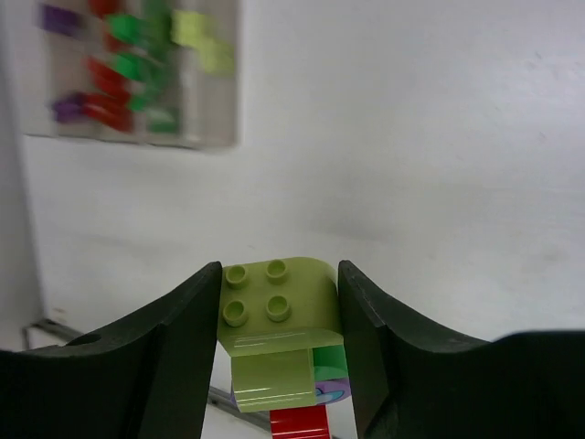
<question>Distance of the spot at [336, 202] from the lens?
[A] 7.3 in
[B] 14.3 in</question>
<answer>[B] 14.3 in</answer>
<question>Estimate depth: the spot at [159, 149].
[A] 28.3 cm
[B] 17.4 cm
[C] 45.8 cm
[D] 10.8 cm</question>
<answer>[C] 45.8 cm</answer>
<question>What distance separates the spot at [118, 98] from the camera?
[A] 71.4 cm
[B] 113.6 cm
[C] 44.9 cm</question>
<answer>[C] 44.9 cm</answer>
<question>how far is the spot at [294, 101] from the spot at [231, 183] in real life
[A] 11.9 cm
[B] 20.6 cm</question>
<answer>[A] 11.9 cm</answer>
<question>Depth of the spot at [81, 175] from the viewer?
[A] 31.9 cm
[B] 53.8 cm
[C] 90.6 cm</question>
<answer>[B] 53.8 cm</answer>
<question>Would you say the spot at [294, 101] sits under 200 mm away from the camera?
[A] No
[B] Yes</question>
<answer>[A] No</answer>
